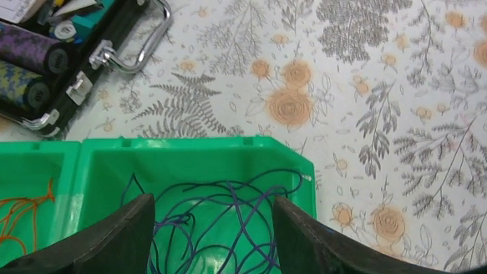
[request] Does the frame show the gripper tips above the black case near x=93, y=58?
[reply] no
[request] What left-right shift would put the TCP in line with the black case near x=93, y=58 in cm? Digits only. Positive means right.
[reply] -12.6
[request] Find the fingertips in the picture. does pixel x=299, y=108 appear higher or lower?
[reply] higher
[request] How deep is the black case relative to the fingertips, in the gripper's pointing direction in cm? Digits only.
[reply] 21.5
